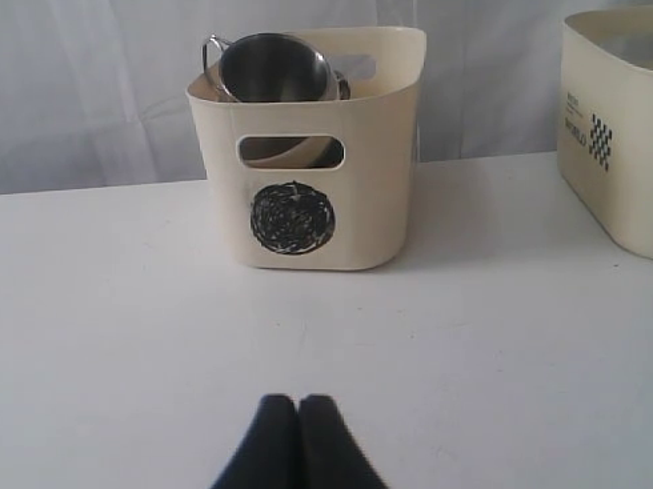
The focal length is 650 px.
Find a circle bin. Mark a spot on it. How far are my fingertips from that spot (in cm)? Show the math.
Where the fingertips would meet: at (297, 442), depth: about 12.0 cm
Circle bin: at (336, 217), depth: about 49.2 cm
Ahead = object depth - fingertip depth = 49.2 - 12.0 = 37.2 cm
Right of the fingertips: about 3.5 cm
Down from the fingertips: about -7.0 cm
Distance = sqrt(ahead^2 + right^2 + down^2) = sqrt(37.2^2 + 3.5^2 + (-7.0)^2) = 38.0 cm
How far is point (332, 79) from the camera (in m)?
0.496
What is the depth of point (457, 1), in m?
0.699
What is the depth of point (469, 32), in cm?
71.4
